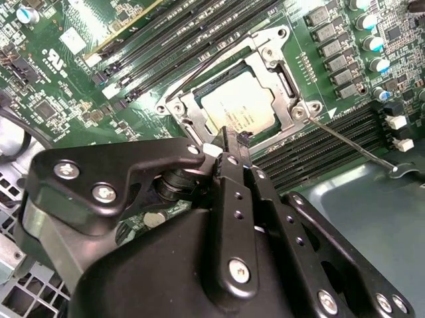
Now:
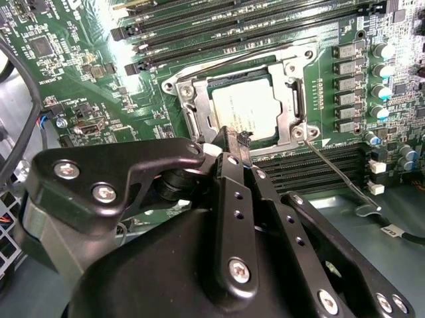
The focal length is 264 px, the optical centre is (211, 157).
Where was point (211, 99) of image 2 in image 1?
[202, 107]
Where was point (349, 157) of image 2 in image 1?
[363, 120]
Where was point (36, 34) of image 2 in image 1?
[37, 101]
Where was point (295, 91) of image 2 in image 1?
[281, 74]
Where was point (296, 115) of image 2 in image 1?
[291, 96]
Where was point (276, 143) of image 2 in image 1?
[280, 129]
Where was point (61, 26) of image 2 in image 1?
[54, 88]
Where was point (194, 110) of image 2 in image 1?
[191, 122]
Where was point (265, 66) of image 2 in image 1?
[242, 60]
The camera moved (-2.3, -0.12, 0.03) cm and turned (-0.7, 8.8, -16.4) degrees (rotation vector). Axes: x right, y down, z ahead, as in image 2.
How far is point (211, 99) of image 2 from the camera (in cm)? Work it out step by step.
In image 1: (202, 107)
Lens distortion: small
With the camera's turn undone = (202, 107) rotated by (0.7, -8.8, 16.4) degrees = (177, 97)
Parallax in x = 177 - 211 = -34 px
Pixels from centre = 177 - 211 = -34 px
Depth = (focal length * move right - pixels from centre * move ahead) / parallax = (264 * (-2.3) - (-34) * 0.03) / (-34) = (-607.2 - (-1.02)) / (-34) = -606.18 / (-34) = 17.8 cm
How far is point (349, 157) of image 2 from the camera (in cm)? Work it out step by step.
In image 1: (363, 120)
Lens distortion: small
With the camera's turn undone = (363, 120) rotated by (0.7, -8.8, 16.4) degrees = (318, 155)
Parallax in x = 318 - 349 = -31 px
Pixels from centre = 318 - 211 = 107 px
Depth = (focal length * move right - pixels from centre * move ahead) / parallax = (264 * (-2.3) - 107 * 0.03) / (-31) = (-607.2 - 3.21) / (-31) = -610.41 / (-31) = 19.7 cm
